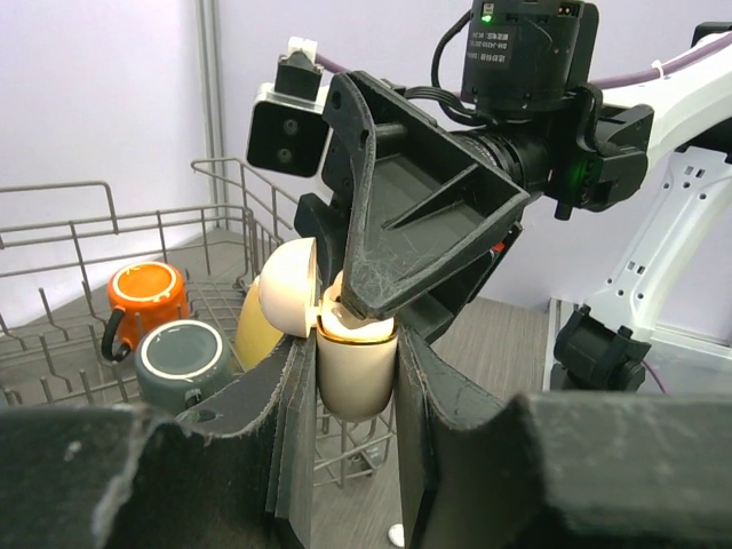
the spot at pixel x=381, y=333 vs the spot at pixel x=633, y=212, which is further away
spot at pixel x=633, y=212

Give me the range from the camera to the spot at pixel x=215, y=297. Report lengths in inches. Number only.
27.4

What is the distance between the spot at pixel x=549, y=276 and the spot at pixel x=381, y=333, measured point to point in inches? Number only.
29.9

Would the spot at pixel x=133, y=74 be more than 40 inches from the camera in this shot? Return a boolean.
false

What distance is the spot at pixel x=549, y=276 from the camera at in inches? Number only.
31.7

